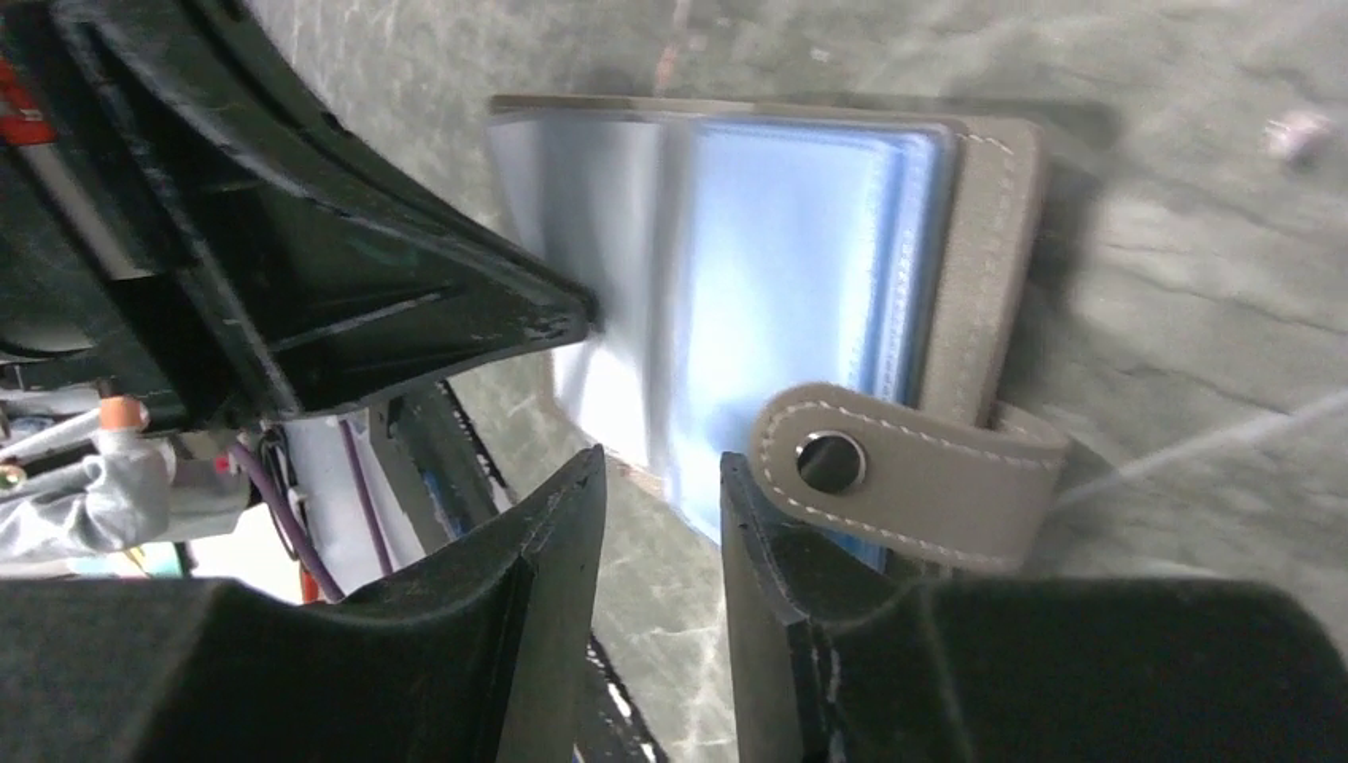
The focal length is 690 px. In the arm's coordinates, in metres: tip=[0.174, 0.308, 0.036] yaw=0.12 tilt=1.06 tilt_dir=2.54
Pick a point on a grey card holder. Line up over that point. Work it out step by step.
Grey card holder: pixel (943, 496)
Spot straight below the gripper: (749, 440)
Error right in the image ≈ 0.062 m
Error up in the image ≈ 0.013 m, after correcting for the viewing angle (in raw pixels, the point is below the landing spot)
Image right, in the arm's axes = (cos(yaw), sin(yaw)) = (cos(0.12), sin(0.12)) = (0.993, 0.120)
Image up, in the arm's axes = (-sin(yaw), cos(yaw)) = (-0.120, 0.993)
Move = error right × image right + error up × image up = 0.062 × (0.993, 0.120) + 0.013 × (-0.120, 0.993) = (0.060, 0.020) m
New position = tip + move = (0.174, 0.308) + (0.060, 0.020) = (0.234, 0.328) m
Distance to move = √(0.060² + 0.020²) = 0.063 m
Already lined up (within 0.02 m)? 0.063 ≥ 0.02, so no
